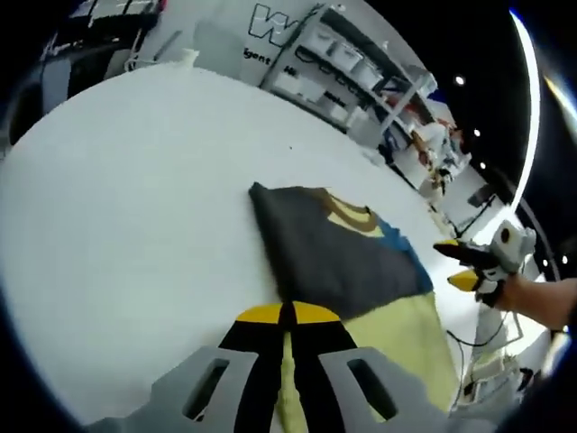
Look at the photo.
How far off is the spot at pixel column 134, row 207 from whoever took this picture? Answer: Approx. 11.3 centimetres.
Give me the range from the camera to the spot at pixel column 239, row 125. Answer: Approx. 31.2 centimetres.
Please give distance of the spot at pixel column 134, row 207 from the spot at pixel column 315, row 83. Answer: Approx. 232.7 centimetres.
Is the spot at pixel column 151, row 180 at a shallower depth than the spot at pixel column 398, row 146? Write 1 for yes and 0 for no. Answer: 1
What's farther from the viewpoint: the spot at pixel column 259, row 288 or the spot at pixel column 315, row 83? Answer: The spot at pixel column 315, row 83.
